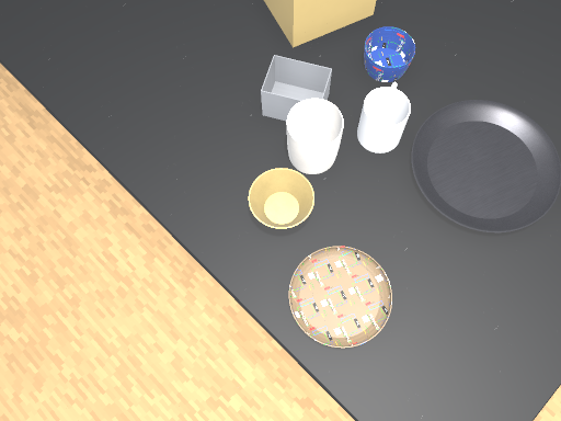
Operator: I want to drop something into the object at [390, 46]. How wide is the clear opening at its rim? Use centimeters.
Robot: 9.8 cm
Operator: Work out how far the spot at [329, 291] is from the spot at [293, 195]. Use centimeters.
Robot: 19.2 cm
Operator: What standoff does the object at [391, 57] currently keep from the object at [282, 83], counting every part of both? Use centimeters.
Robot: 8.8 cm
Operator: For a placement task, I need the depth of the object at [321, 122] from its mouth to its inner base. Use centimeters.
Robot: 11.0 cm
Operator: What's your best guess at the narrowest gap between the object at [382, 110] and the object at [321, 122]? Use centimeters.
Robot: 4.5 cm
